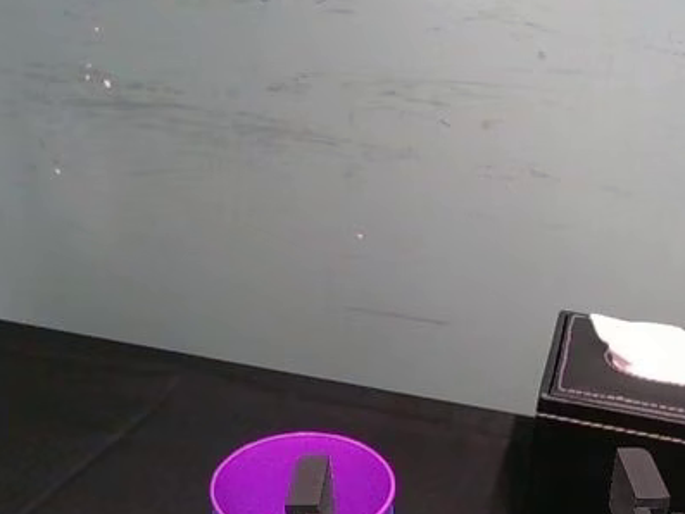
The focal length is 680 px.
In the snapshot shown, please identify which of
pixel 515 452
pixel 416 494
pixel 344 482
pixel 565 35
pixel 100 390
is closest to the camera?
pixel 344 482

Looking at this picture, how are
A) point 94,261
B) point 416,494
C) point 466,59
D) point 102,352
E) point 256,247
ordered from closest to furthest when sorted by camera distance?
point 416,494 → point 102,352 → point 466,59 → point 256,247 → point 94,261

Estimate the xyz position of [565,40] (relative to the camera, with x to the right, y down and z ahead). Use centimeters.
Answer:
(21.0, -20.4, 63.7)

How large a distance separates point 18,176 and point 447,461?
2.395ft

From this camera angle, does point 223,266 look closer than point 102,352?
No

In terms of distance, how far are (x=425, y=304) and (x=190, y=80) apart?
0.361m

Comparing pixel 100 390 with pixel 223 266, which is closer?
pixel 100 390

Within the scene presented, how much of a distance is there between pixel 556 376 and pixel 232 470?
6.83 inches

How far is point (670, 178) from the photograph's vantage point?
631 mm

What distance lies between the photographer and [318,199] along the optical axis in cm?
77.9

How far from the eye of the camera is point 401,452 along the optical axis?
1.429 ft

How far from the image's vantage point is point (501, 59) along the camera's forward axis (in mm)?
663

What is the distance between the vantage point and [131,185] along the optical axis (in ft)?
2.847

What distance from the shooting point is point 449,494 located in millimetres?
393

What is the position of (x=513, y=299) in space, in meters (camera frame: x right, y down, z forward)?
(0.186, 0.046, 0.722)

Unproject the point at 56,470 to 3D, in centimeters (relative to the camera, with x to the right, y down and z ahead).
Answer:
(-16.9, 12.7, 41.5)

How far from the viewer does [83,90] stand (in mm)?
856

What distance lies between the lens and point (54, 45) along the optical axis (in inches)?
33.62

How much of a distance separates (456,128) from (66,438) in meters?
0.457

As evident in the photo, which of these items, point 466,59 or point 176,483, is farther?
point 466,59

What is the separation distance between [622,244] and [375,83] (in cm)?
30.2

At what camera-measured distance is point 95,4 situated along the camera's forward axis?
0.817 meters

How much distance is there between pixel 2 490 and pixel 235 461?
220mm
